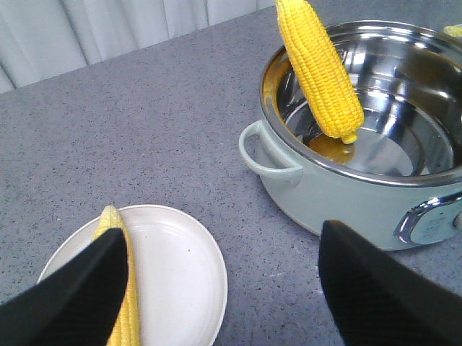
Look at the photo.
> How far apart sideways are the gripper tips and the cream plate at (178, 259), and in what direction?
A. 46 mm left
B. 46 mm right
A
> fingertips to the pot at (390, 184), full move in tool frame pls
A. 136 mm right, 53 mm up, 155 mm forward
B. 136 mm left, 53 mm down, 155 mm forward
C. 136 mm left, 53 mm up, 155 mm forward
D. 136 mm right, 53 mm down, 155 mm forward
D
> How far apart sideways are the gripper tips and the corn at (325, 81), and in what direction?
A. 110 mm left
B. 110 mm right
B
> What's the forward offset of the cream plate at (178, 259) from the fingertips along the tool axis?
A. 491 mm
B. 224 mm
B
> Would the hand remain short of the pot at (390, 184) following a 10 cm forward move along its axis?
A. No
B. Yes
B
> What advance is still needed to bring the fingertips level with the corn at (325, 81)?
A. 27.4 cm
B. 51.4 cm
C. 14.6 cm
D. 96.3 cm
A
